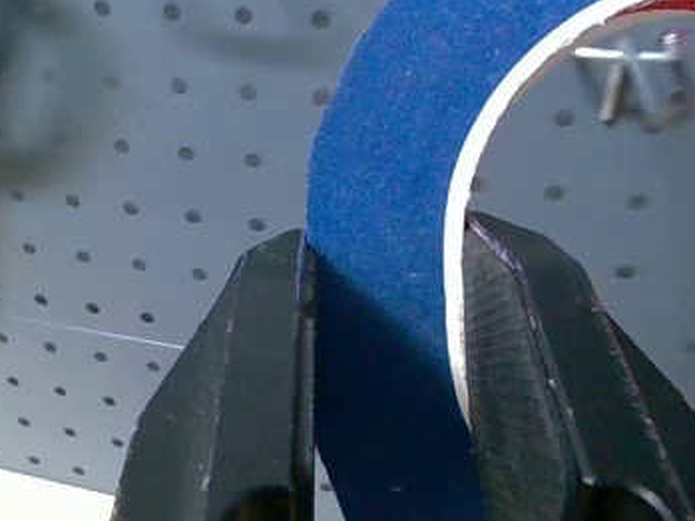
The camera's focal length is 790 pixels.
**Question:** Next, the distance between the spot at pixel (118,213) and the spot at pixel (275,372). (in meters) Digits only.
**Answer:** 0.234

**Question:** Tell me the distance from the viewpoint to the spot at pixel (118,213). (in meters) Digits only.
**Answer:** 0.288

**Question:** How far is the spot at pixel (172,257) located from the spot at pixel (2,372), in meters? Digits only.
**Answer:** 0.122

